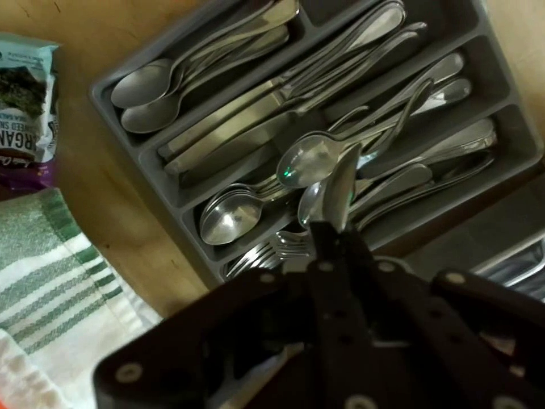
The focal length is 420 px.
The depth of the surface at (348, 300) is 10.4 centimeters.
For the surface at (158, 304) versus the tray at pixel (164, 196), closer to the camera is the tray at pixel (164, 196).
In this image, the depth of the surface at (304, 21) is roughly 33.0 centimeters.
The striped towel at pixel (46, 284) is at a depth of 28.3 centimeters.
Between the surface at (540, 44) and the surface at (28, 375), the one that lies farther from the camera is the surface at (540, 44).
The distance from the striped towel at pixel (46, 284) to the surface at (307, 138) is 23.6 centimeters.
